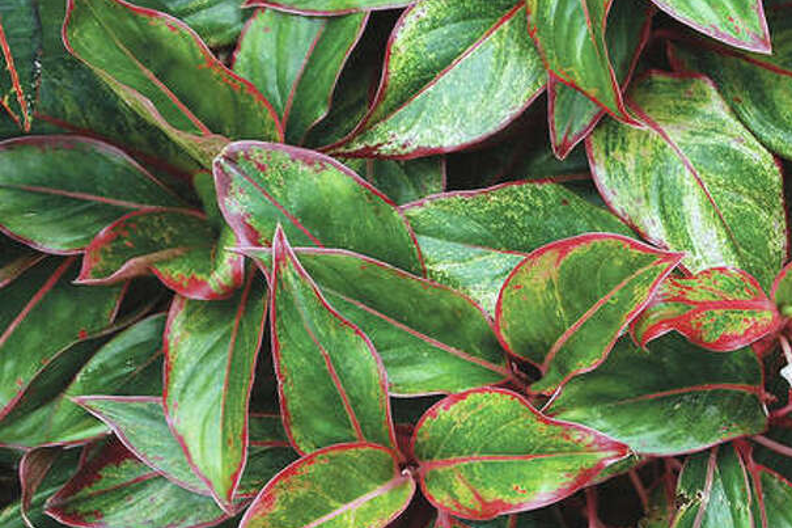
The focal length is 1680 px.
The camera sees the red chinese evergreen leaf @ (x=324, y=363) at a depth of 29.1 inches.
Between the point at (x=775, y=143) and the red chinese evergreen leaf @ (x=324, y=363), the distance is 9.8 inches.
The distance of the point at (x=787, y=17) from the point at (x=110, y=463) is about 15.7 inches.
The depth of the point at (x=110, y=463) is 31.8 inches.
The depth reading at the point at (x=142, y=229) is 31.9 inches.
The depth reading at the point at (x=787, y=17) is 33.6 inches.
